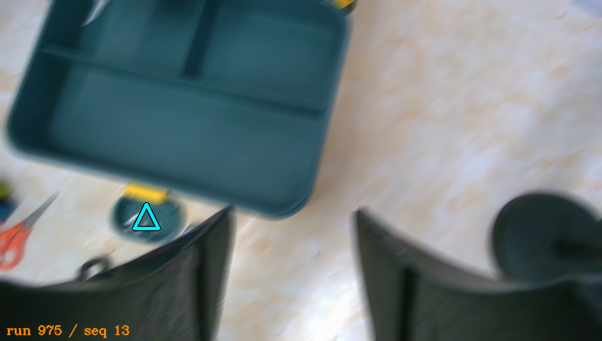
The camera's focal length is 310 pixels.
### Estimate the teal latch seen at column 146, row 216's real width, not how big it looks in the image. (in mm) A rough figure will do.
Roughly 51 mm.

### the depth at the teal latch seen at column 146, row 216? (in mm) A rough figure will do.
Roughly 215 mm.

